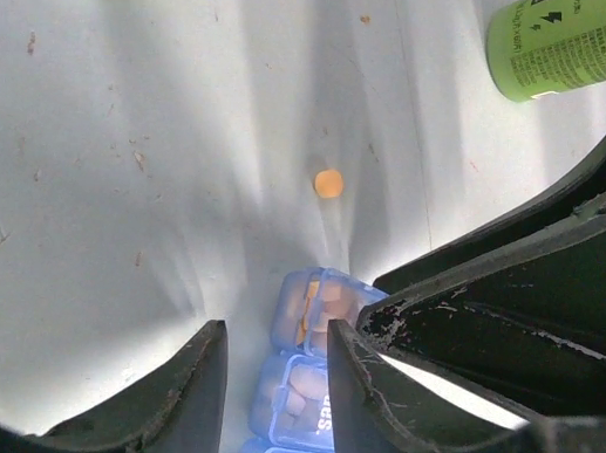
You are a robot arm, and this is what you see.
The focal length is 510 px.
1. Gripper fingertips — closer to the pill box at 320,296 or the green bottle at 572,36?
pill box
